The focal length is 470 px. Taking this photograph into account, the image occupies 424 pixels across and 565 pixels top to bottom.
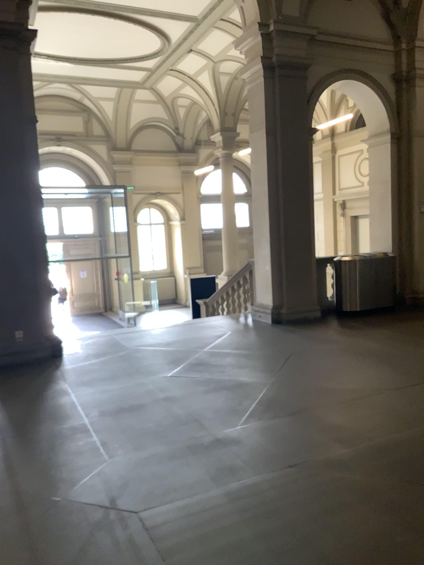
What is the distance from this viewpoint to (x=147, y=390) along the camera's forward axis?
186 inches

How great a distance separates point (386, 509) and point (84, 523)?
163 cm

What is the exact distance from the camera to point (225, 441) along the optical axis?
11.4 feet

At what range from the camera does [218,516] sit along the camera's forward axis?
2553 millimetres

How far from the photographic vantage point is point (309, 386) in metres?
4.56

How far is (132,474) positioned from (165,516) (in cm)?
54

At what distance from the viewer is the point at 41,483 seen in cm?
299

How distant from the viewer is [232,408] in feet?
13.5

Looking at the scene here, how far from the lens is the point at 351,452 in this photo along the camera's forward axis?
3.18 metres

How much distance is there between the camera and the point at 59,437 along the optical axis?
3.68m

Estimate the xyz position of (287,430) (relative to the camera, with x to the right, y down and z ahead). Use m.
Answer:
(0.58, 1.17, 3.60)

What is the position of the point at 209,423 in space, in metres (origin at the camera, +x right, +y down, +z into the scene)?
(-0.01, 1.19, 3.82)

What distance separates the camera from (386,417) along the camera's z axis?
3734 millimetres

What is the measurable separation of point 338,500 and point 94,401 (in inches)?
101

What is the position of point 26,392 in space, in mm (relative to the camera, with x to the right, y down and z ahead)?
(-1864, 1178, 4789)
